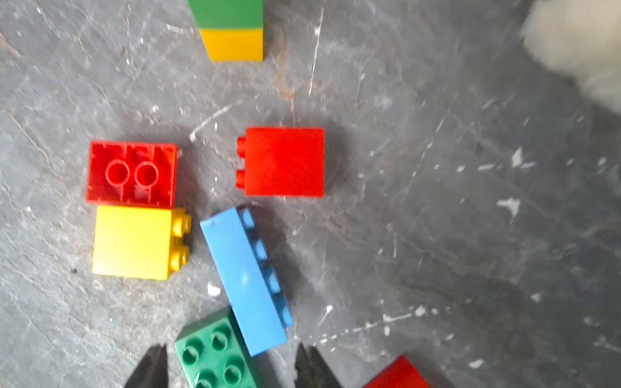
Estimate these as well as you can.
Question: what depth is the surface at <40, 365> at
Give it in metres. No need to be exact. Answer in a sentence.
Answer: It's 0.18 m away.

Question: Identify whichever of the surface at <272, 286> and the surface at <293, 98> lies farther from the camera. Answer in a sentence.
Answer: That's the surface at <293, 98>.

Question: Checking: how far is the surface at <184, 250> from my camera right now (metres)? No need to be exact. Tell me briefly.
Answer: Close to 0.18 m.

